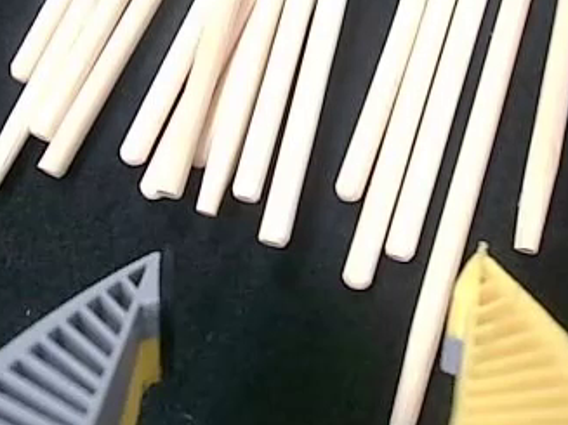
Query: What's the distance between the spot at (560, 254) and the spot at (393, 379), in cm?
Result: My estimate is 4 centimetres.
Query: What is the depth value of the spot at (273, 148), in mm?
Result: Its depth is about 173 millimetres.
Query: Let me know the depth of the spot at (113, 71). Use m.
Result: Approximately 0.17 metres.
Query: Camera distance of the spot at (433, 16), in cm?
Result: It's roughly 18 centimetres from the lens.
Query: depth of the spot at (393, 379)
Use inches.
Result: Estimated at 6 inches.
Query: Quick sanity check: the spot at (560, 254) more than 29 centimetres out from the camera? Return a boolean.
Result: false
